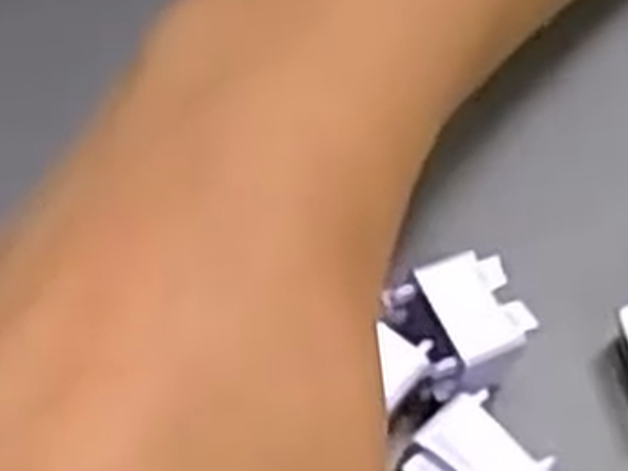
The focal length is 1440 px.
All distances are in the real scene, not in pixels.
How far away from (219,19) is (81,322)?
0.058 meters

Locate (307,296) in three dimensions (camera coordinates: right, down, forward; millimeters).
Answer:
(-1, 8, 198)

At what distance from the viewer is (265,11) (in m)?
0.220

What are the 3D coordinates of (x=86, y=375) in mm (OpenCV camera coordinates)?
(-29, 18, 179)

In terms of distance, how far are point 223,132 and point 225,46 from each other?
0.054 feet

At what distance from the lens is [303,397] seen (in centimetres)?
19.1

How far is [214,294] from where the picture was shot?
0.191 meters

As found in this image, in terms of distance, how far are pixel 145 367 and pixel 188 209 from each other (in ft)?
0.087

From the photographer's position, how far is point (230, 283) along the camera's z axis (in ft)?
0.632

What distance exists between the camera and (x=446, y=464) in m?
0.233

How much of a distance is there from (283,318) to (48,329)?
0.032 m

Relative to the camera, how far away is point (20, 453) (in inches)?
6.70

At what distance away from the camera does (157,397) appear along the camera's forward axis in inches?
7.08

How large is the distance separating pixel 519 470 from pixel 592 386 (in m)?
0.035

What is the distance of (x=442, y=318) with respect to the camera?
0.802 ft

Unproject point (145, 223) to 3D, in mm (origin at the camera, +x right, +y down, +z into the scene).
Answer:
(-23, -2, 196)

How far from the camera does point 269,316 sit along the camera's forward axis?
193 millimetres
